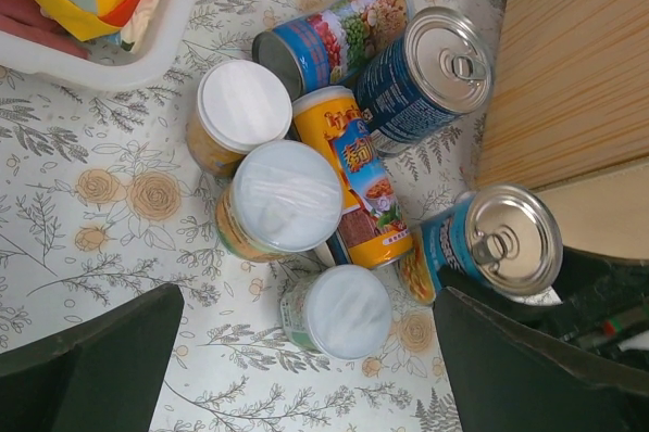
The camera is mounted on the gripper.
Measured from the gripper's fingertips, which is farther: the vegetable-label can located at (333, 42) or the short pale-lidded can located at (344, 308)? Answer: vegetable-label can
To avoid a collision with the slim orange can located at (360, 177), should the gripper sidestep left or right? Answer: left
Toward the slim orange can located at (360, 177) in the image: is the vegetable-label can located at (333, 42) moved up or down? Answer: down
